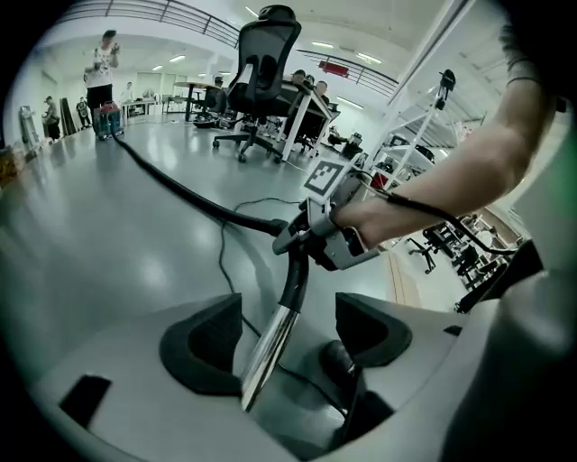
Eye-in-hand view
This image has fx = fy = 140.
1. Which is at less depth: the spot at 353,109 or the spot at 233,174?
the spot at 233,174
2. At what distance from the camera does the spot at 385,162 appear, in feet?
6.3 feet
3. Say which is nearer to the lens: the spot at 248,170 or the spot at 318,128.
the spot at 248,170
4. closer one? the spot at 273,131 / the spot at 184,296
the spot at 184,296
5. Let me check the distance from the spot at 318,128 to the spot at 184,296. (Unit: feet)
9.9 feet
